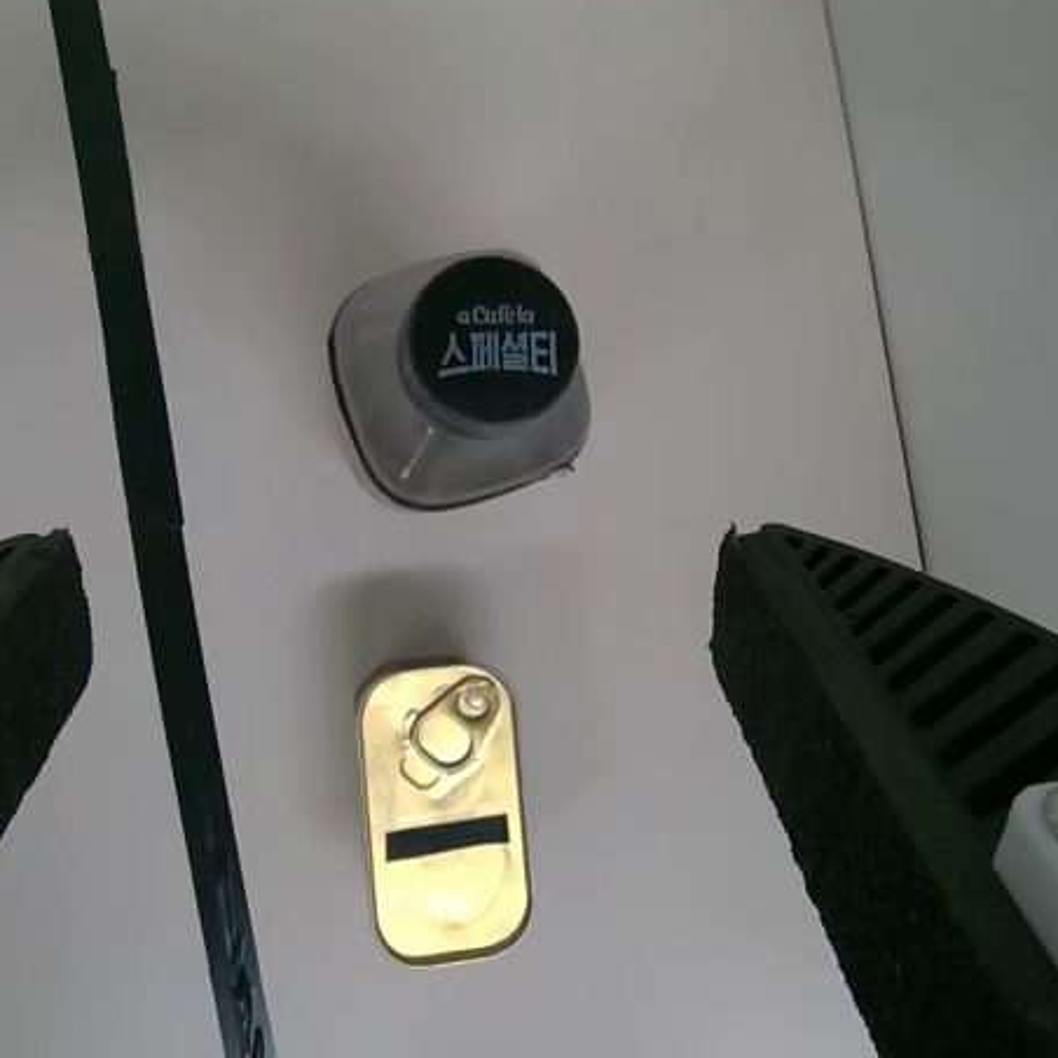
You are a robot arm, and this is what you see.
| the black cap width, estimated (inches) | 1.5 |
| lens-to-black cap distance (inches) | 8.0 |
